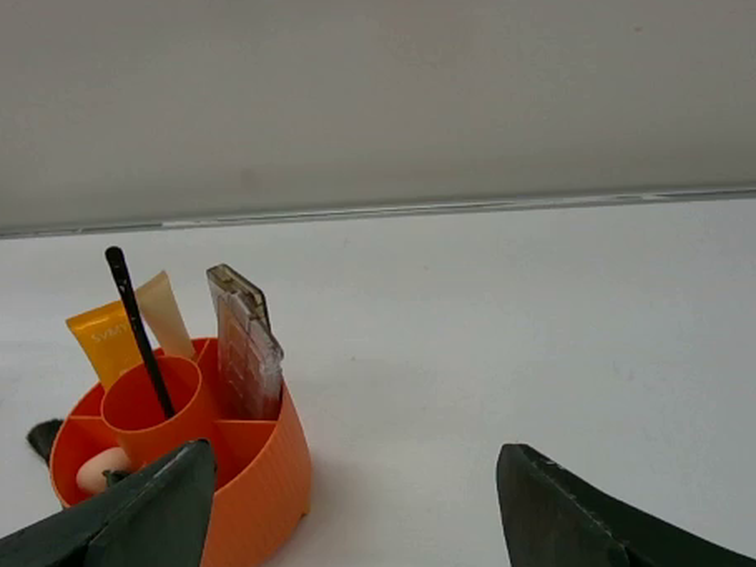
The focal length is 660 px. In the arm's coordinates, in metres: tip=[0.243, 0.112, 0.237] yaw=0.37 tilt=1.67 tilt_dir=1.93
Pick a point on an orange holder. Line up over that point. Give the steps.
Orange holder: at (263, 454)
Where the gripper would land: below the image
Offset right in the image ≈ -0.083 m
Offset up in the image ≈ 0.133 m
Image right, in the arm's axes = (cos(yaw), sin(yaw)) = (cos(0.37), sin(0.37)) = (0.932, 0.362)
Image up, in the arm's axes = (-sin(yaw), cos(yaw)) = (-0.362, 0.932)
Move = offset right × image right + offset up × image up = -0.083 × (0.932, 0.362) + 0.133 × (-0.362, 0.932) = (-0.126, 0.094) m
New position = tip + move = (0.243, 0.112) + (-0.126, 0.094) = (0.117, 0.206) m
Length of the move = √((-0.126)² + 0.094²) = 0.157 m
Lined up before the move (within 0.02 m)? 0.157 ≥ 0.02, so no
